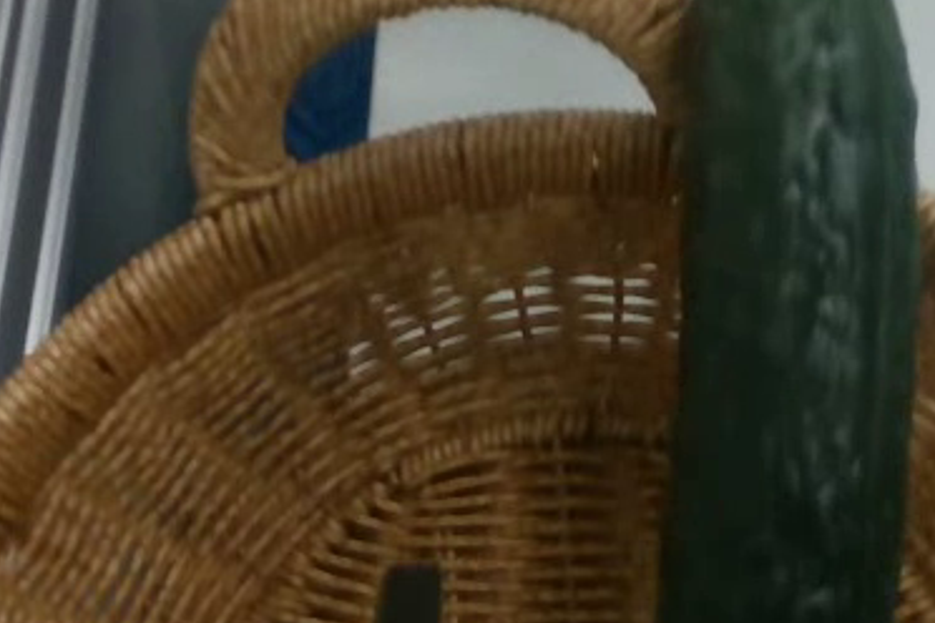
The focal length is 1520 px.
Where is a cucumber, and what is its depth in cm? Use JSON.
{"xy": [782, 533], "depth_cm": 23.1}
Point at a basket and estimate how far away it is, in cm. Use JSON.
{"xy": [398, 352], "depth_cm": 34.7}
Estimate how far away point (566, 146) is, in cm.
30.2
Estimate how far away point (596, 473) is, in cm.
34.6
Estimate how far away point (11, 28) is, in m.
0.533
